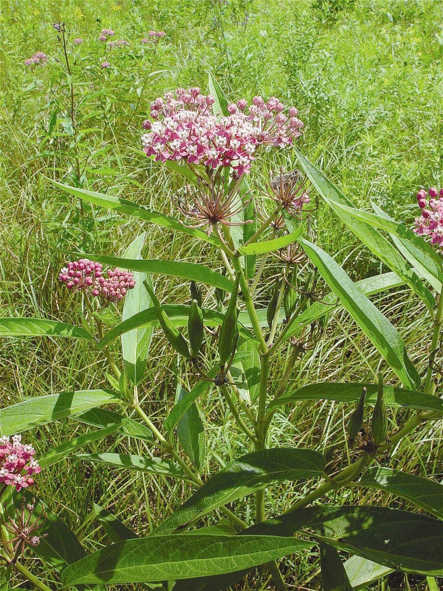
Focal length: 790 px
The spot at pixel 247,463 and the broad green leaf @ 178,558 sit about 75 millimeters from each other.
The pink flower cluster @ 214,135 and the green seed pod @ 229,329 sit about 123 millimeters from each other.
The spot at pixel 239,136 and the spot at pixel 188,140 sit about 32 millimeters from each other.
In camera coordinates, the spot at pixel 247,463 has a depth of 497 millimeters.
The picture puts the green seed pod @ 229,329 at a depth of 474 millimeters.
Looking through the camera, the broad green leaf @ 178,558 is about 454 millimeters away.
